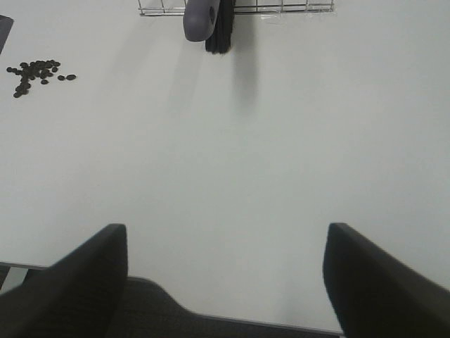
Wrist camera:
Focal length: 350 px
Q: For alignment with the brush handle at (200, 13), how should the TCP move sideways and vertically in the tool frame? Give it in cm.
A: Roughly 1.8 centimetres to the left and 7.9 centimetres up.
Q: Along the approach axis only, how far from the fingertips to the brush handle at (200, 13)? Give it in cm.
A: Still 26.1 centimetres.
